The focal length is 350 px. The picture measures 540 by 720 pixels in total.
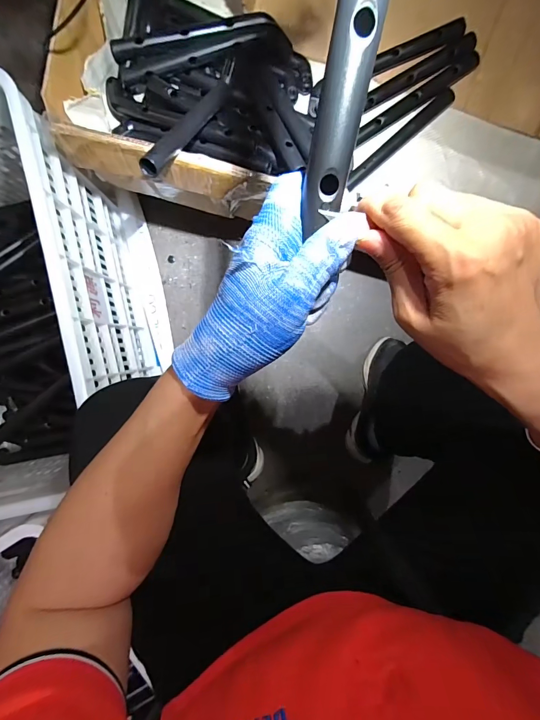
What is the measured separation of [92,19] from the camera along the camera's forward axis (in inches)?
18.26

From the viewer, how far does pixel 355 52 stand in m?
0.16

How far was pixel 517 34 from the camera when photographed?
54.4cm

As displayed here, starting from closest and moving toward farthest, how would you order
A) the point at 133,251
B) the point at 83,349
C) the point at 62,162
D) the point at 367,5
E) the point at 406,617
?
the point at 367,5
the point at 406,617
the point at 83,349
the point at 62,162
the point at 133,251

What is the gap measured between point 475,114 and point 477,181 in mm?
106

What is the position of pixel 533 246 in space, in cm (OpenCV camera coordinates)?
(13.3, -5.7, 17.6)

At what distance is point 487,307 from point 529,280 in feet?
0.10

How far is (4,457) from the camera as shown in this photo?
70.6cm

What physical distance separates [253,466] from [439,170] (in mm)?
624

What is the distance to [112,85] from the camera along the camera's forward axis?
1.721 ft

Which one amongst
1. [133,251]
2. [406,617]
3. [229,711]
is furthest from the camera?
[133,251]

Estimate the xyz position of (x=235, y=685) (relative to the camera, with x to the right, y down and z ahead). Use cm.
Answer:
(-2.3, 21.4, 23.0)

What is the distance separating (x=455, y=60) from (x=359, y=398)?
594 millimetres

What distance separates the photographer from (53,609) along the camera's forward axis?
0.23m

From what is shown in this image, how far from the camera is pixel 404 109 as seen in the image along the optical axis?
54.5 cm

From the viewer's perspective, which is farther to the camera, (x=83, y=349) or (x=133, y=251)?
(x=133, y=251)

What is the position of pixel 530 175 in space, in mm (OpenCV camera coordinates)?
(440, -311, 590)

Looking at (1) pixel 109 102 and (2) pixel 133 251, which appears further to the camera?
(2) pixel 133 251

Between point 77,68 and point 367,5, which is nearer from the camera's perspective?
point 367,5

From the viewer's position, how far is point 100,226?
2.035 feet

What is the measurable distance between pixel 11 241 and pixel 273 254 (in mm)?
657

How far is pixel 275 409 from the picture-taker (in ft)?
2.46

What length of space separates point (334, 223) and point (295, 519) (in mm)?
573
